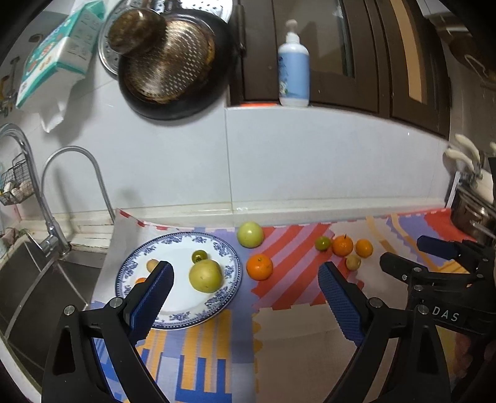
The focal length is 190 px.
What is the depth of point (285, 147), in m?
0.332
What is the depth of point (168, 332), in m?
0.196
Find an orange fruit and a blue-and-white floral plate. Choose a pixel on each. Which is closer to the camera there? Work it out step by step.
Orange fruit: pixel (259, 265), depth ~ 27.0 cm
Blue-and-white floral plate: pixel (186, 307), depth ~ 23.3 cm
Compare the depths: 23.3 < 27.0
Closer: blue-and-white floral plate
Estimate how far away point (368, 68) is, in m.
0.288
